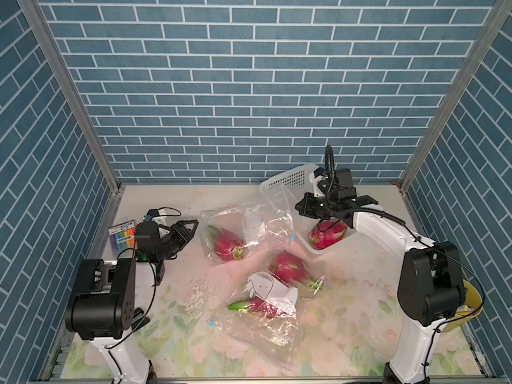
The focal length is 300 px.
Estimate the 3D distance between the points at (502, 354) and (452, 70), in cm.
81.6
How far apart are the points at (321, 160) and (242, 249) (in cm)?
49.7
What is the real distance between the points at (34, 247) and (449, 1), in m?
1.251
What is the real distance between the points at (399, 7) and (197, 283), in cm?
94.9
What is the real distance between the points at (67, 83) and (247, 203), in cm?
65.4
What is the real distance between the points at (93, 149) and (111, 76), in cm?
29.4
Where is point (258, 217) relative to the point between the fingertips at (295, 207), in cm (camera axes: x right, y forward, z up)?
-11.2, 7.3, -3.4
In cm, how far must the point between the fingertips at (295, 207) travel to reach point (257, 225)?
14.5
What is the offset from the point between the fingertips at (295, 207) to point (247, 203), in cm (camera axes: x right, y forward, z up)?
-15.1, 6.1, 1.5
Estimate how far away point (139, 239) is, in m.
0.755
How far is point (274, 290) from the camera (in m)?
0.851
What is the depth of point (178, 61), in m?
0.892
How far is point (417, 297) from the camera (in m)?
0.516
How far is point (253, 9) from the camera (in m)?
0.785
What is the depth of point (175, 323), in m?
0.879
